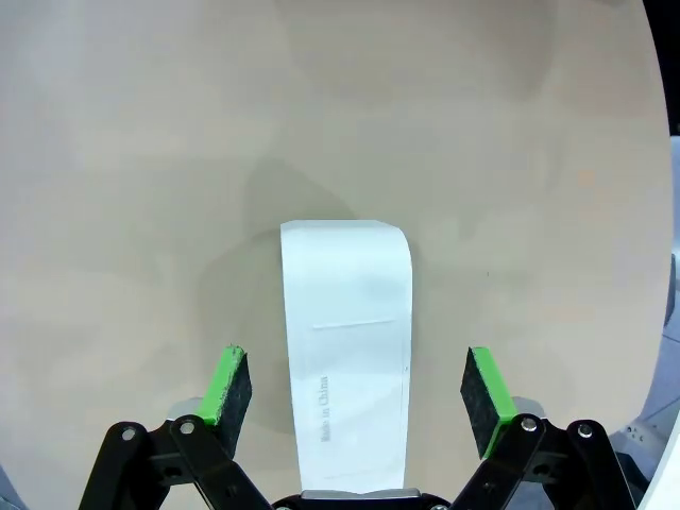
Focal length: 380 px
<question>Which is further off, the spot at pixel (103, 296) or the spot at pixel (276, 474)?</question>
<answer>The more distant is the spot at pixel (276, 474).</answer>
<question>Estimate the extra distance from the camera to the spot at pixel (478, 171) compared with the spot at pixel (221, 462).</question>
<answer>I'd say 132 mm.</answer>
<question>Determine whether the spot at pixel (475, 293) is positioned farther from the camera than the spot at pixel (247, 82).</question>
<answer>Yes</answer>
